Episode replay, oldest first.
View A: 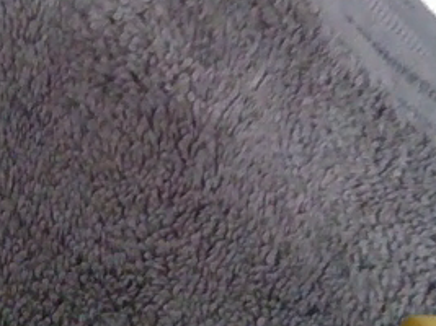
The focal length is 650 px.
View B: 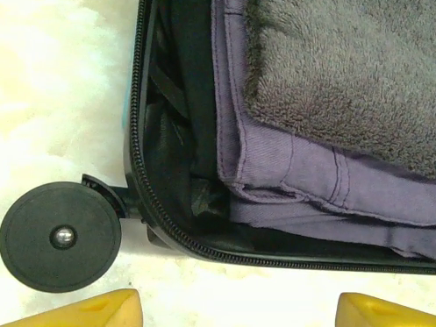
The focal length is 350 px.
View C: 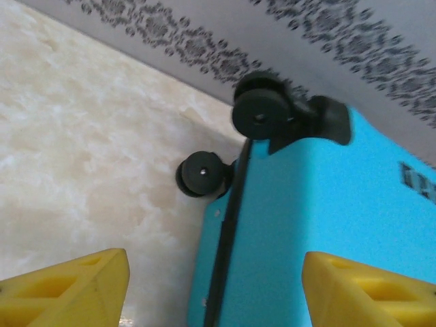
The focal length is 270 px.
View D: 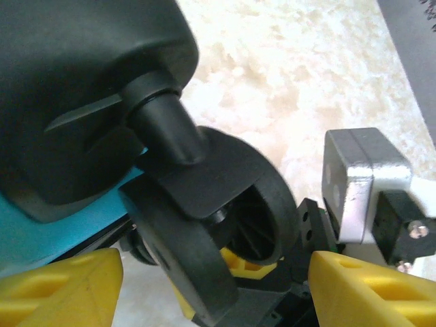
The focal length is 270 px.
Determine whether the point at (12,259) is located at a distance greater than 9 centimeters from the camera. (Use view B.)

yes

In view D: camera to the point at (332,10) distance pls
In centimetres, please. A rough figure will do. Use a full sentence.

In camera coordinates, the point at (332,10) has a depth of 45 centimeters.

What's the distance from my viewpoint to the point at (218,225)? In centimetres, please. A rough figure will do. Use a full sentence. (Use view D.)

The camera depth at the point at (218,225) is 9 centimeters.

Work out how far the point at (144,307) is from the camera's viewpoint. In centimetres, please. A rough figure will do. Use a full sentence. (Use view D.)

The distance from the camera to the point at (144,307) is 23 centimeters.

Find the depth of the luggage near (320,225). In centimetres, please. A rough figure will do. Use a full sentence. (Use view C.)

Measured from the camera, the luggage near (320,225) is 19 centimeters away.

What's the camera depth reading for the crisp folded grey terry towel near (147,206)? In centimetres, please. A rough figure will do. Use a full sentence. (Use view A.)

Relative to the camera, the crisp folded grey terry towel near (147,206) sits at a depth of 15 centimeters.

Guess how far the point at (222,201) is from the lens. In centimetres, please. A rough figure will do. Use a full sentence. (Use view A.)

The point at (222,201) is at a depth of 15 centimeters.

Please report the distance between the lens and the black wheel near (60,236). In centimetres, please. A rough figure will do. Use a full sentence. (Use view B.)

The camera is separated from the black wheel near (60,236) by 18 centimeters.

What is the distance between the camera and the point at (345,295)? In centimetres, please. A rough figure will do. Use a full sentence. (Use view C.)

The camera is separated from the point at (345,295) by 6 centimeters.

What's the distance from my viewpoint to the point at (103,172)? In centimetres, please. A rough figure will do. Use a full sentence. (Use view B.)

The picture puts the point at (103,172) at a depth of 24 centimeters.

